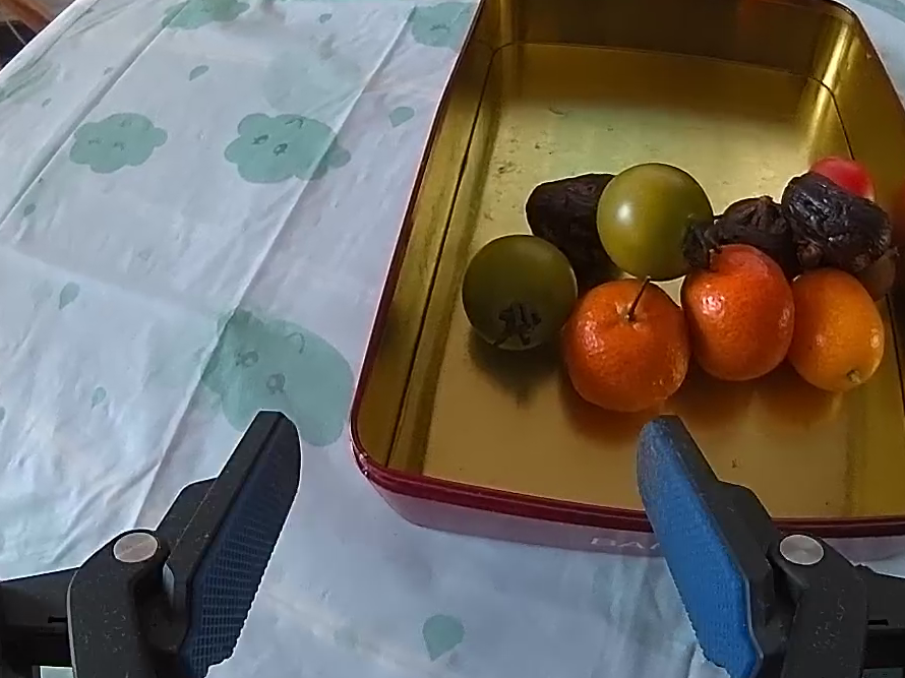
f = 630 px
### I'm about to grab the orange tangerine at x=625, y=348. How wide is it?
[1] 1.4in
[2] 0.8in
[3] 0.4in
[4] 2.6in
1

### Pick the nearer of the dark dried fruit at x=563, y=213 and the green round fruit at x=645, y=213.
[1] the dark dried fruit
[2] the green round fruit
2

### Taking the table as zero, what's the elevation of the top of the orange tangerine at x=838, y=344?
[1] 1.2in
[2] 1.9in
1

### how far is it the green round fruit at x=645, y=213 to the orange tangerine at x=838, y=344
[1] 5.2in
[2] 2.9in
2

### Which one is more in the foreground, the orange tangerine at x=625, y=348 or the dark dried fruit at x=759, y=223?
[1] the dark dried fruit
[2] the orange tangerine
2

